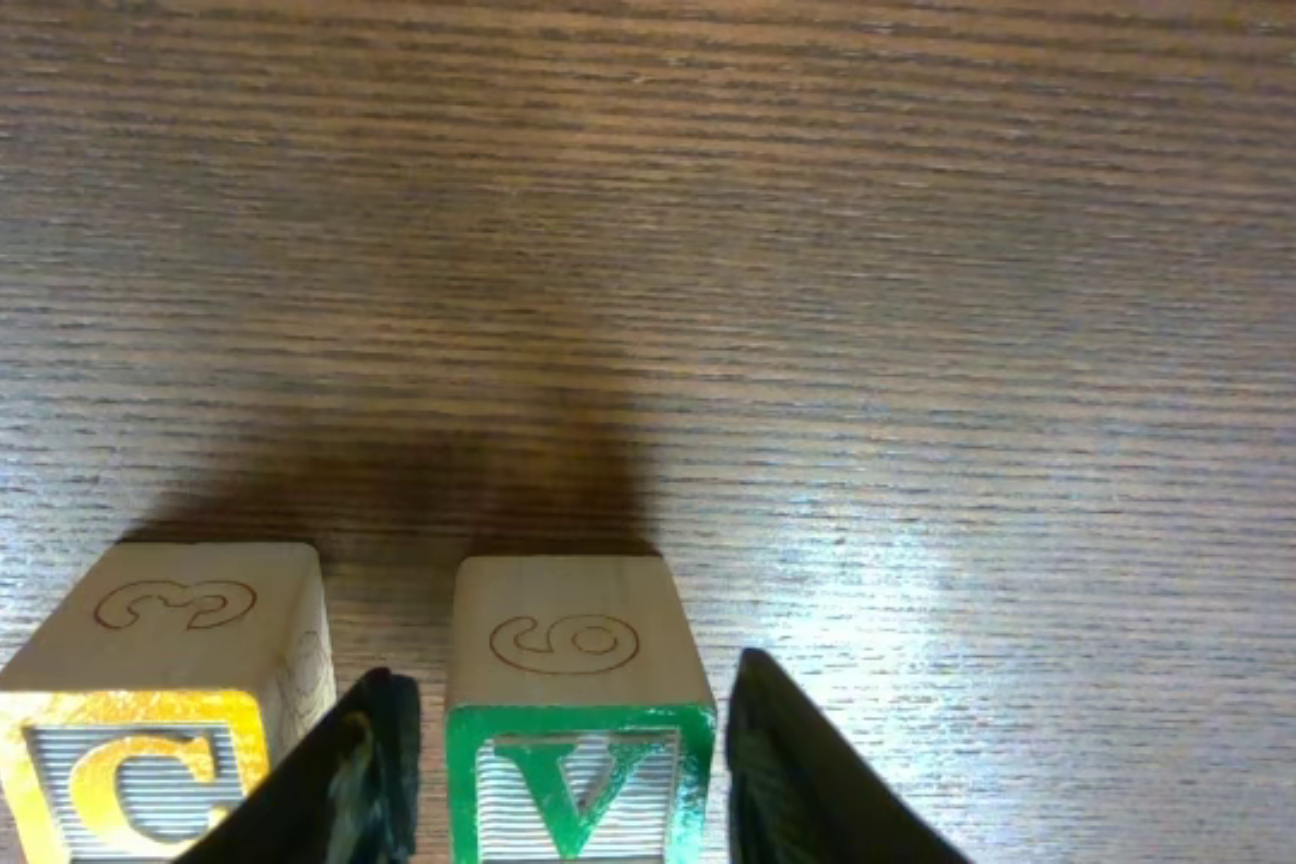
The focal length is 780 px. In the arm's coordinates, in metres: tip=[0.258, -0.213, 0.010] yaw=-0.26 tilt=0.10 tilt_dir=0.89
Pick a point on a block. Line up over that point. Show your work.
Block: pixel (579, 728)
Spot straight below the gripper: (537, 709)
Error right in the image ≈ 0.004 m
Error up in the image ≈ 0.006 m (measured parallel to the ground, though from here the point appears below the landing spot)
Image right, in the arm's axes = (cos(yaw), sin(yaw)) = (cos(-0.26), sin(-0.26)) = (0.966, -0.257)
Image up, in the arm's axes = (-sin(yaw), cos(yaw)) = (0.257, 0.966)
Move = error right × image right + error up × image up = 0.004 × (0.966, -0.257) + 0.006 × (0.257, 0.966) = (0.005, 0.005) m
New position = tip + move = (0.258, -0.213) + (0.005, 0.005) = (0.263, -0.208) m
Length of the move = √(0.005² + 0.005²) = 0.007 m
Lined up already (within 0.02 m)? 0.007 < 0.02, so yes
